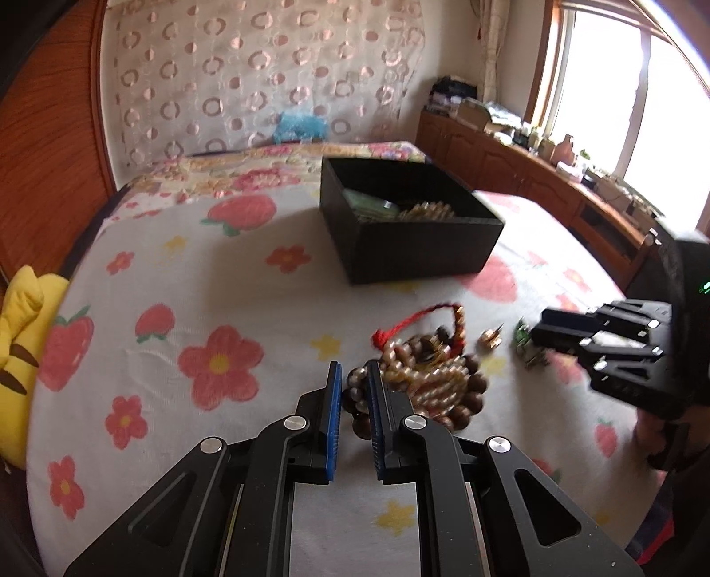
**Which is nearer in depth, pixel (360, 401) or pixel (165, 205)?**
pixel (360, 401)

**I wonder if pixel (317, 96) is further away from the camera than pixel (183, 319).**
yes

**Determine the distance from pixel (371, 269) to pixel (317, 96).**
202.3cm

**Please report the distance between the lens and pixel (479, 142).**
139.4cm

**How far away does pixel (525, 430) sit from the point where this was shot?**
13.5cm

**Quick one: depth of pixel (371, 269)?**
19.2cm

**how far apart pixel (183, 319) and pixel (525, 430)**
23.9cm

